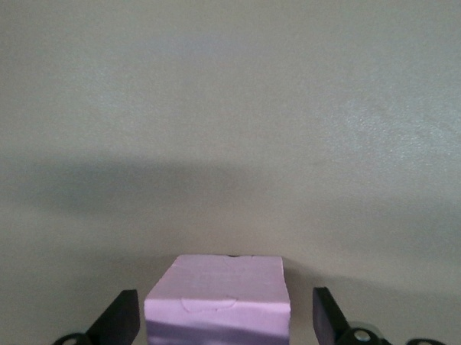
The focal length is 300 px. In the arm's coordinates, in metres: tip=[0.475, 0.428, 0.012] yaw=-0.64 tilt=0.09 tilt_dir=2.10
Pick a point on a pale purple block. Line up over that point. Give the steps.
Pale purple block: at (220, 301)
Going straight down, the gripper lands at: (226, 291)
Error right in the image ≈ 0.003 m
Error up in the image ≈ 0.014 m (measured in the arm's xy plane; from this camera angle, the point appears below the landing spot)
Image right, in the arm's axes = (cos(yaw), sin(yaw)) = (cos(-0.64), sin(-0.64)) = (0.802, -0.597)
Image up, in the arm's axes = (-sin(yaw), cos(yaw)) = (0.597, 0.802)
Move = error right * image right + error up * image up = 0.003 * (0.802, -0.597) + 0.014 * (0.597, 0.802) = (0.011, 0.009) m
Goal = tip + move = (0.475, 0.428) + (0.011, 0.009) = (0.486, 0.437) m
Length of the move = sqrt(0.011^2 + 0.009^2) = 0.014 m
Lined up to begin with (within 0.02 m)? 0.014 < 0.02, so yes
